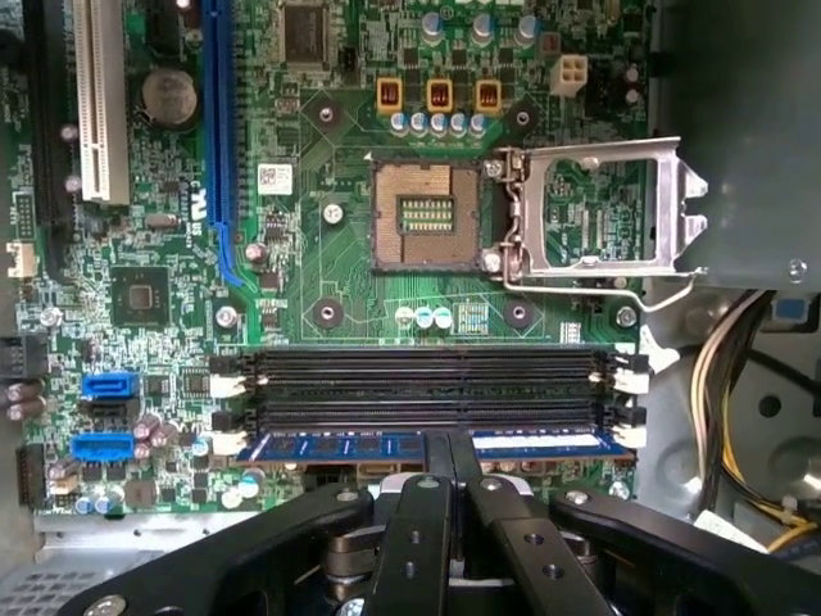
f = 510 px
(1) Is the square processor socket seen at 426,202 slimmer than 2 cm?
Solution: No.
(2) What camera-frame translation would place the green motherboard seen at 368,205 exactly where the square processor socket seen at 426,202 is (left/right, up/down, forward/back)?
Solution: 2.2 cm to the right / 0.1 cm up / 0.0 cm back.
